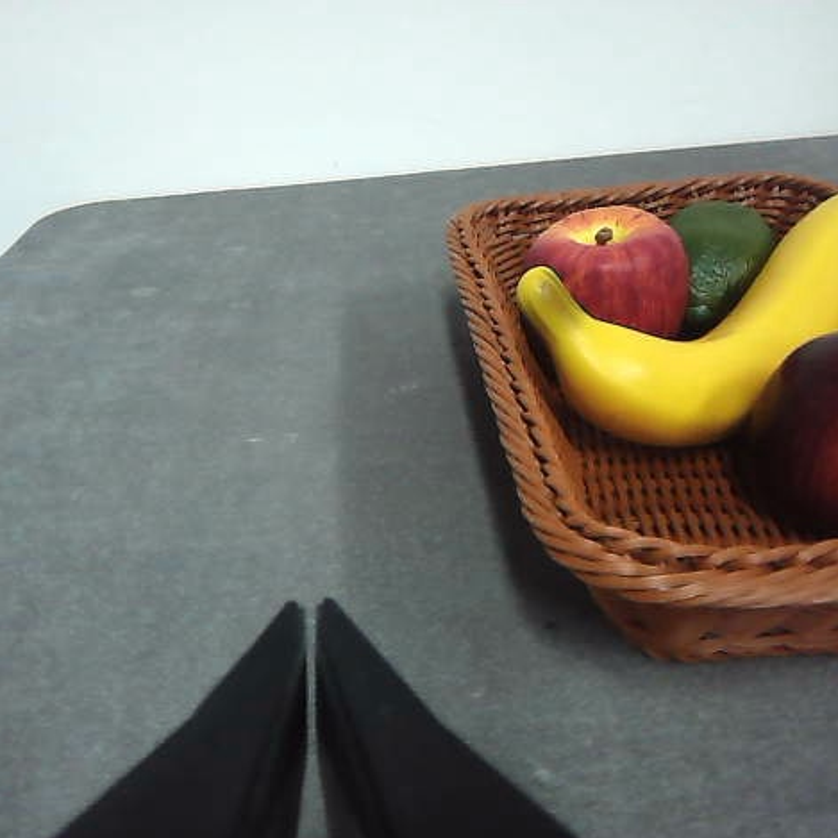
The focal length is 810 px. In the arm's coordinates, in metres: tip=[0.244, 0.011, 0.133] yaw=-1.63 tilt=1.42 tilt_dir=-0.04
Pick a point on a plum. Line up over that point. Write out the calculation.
Plum: pixel (821, 431)
Going straight down, the gripper lands: below the image
Offset right in the image ~ 0.153 m
Offset up in the image ~ 0.128 m
Image right, in the arm's axes = (cos(yaw), sin(yaw)) = (cos(-1.63), sin(-1.63)) = (-0.059, -0.998)
Image up, in the arm's axes = (-sin(yaw), cos(yaw)) = (0.998, -0.059)
Move = offset right * image right + offset up * image up = 0.153 * (-0.059, -0.998) + 0.128 * (0.998, -0.059) = (0.119, -0.160) m
Goal = tip + move = (0.244, 0.011) + (0.119, -0.160) = (0.363, -0.149) m
Length of the move = sqrt(0.119**2 + (-0.160)**2) = 0.199 m
Lined up before moving (within 0.02 m)? 0.199 >= 0.02, so no
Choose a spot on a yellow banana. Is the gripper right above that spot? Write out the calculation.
Yellow banana: pixel (701, 349)
Going straight down, the gripper lands: below the image
Offset right in the image ~ 0.137 m
Offset up in the image ~ 0.183 m
Image right, in the arm's axes = (cos(yaw), sin(yaw)) = (cos(-1.63), sin(-1.63)) = (-0.059, -0.998)
Image up, in the arm's axes = (-sin(yaw), cos(yaw)) = (0.998, -0.059)
Move = offset right * image right + offset up * image up = 0.137 * (-0.059, -0.998) + 0.183 * (0.998, -0.059) = (0.175, -0.148) m
Goal = tip + move = (0.244, 0.011) + (0.175, -0.148) = (0.419, -0.137) m
Length of the move = sqrt(0.175**2 + (-0.148)**2) = 0.229 m
Lined up (within 0.02 m)? 0.229 >= 0.02, so no
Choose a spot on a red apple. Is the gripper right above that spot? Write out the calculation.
Red apple: pixel (611, 267)
Going straight down, the gripper lands: below the image
Offset right in the image ~ 0.116 m
Offset up in the image ~ 0.221 m
Image right, in the arm's axes = (cos(yaw), sin(yaw)) = (cos(-1.63), sin(-1.63)) = (-0.059, -0.998)
Image up, in the arm's axes = (-sin(yaw), cos(yaw)) = (0.998, -0.059)
Move = offset right * image right + offset up * image up = 0.116 * (-0.059, -0.998) + 0.221 * (0.998, -0.059) = (0.214, -0.129) m
Goal = tip + move = (0.244, 0.011) + (0.214, -0.129) = (0.458, -0.118) m
Length of the move = sqrt(0.214**2 + (-0.129)**2) = 0.250 m
Lined up (within 0.02 m)? 0.250 >= 0.02, so no
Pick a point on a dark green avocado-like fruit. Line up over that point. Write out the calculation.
Dark green avocado-like fruit: pixel (722, 256)
Going straight down, the gripper lands: below the image
Offset right in the image ~ 0.177 m
Offset up in the image ~ 0.260 m
Image right, in the arm's axes = (cos(yaw), sin(yaw)) = (cos(-1.63), sin(-1.63)) = (-0.059, -0.998)
Image up, in the arm's axes = (-sin(yaw), cos(yaw)) = (0.998, -0.059)
Move = offset right * image right + offset up * image up = 0.177 * (-0.059, -0.998) + 0.260 * (0.998, -0.059) = (0.249, -0.192) m
Goal = tip + move = (0.244, 0.011) + (0.249, -0.192) = (0.493, -0.181) m
Length of the move = sqrt(0.249**2 + (-0.192)**2) = 0.314 m
Lined up before moving (within 0.02 m)? 0.314 >= 0.02, so no
